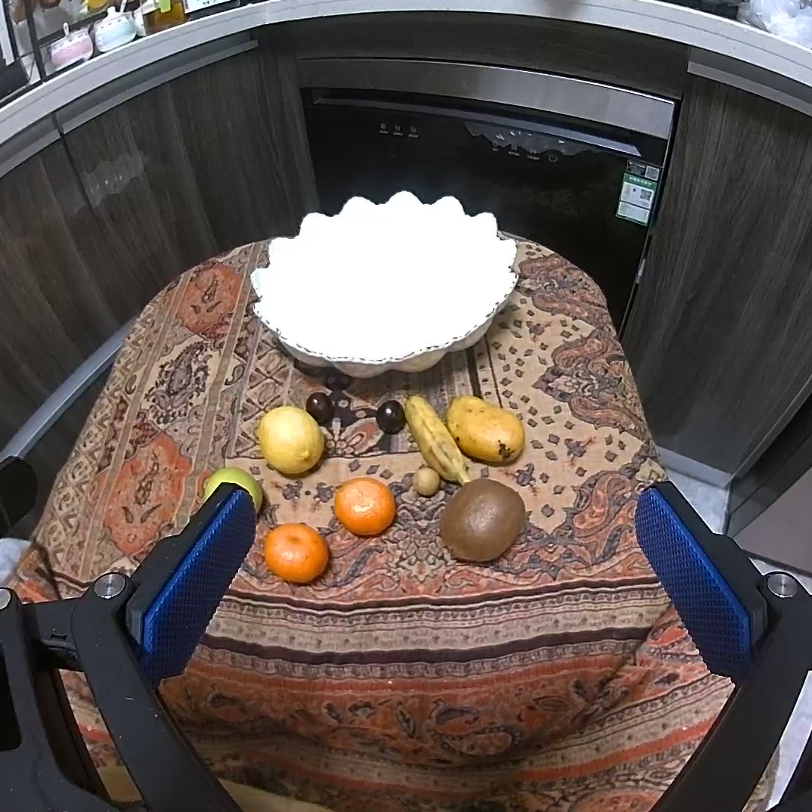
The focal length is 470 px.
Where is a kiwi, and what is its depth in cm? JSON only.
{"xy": [485, 513], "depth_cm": 31.3}
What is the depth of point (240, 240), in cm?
77.5
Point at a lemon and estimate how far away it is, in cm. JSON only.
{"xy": [288, 435], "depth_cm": 36.2}
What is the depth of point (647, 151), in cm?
50.1
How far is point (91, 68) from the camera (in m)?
0.377
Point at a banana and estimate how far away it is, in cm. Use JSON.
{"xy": [431, 435], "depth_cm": 38.5}
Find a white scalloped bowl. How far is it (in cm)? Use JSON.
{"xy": [398, 284], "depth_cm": 55.8}
